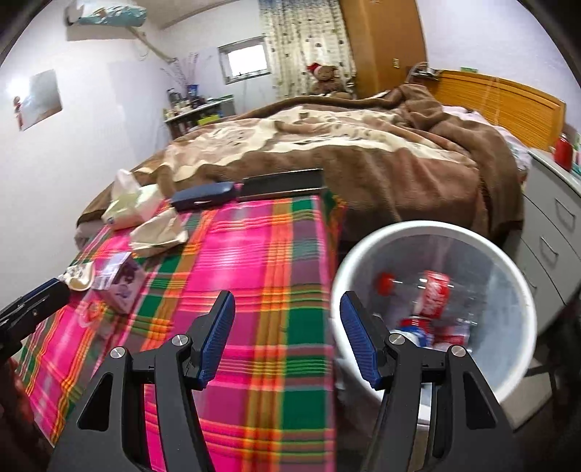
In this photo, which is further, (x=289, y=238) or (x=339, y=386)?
(x=289, y=238)

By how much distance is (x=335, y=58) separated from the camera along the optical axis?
69.44 inches

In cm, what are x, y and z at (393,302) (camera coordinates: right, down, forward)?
(14.0, 7.9, 25.6)

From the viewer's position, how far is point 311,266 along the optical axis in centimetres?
24.0

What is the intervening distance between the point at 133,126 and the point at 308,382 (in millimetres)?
2260

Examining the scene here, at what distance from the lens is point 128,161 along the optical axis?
4.898 feet

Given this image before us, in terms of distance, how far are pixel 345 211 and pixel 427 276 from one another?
239 mm

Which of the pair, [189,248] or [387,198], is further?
[387,198]

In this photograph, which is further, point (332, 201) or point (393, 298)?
point (332, 201)

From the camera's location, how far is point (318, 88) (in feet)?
6.532

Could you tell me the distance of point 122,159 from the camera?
1420mm

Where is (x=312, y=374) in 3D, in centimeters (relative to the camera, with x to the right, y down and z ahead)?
(2.2, 10.4, 15.1)

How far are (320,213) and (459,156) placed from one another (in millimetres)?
581

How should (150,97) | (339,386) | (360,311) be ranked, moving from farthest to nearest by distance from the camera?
(150,97) → (339,386) → (360,311)

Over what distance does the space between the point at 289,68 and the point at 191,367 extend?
265.3 cm

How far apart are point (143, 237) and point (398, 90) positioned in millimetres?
1594

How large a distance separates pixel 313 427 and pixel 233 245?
0.761 feet

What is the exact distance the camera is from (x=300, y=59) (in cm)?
183.3

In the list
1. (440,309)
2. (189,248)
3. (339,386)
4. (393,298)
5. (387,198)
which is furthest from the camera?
(387,198)

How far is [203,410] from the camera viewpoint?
13.4 cm

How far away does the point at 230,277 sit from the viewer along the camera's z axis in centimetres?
24.7

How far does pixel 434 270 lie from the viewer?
263mm

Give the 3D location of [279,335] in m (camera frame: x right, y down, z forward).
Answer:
(-0.004, 0.082, 0.184)
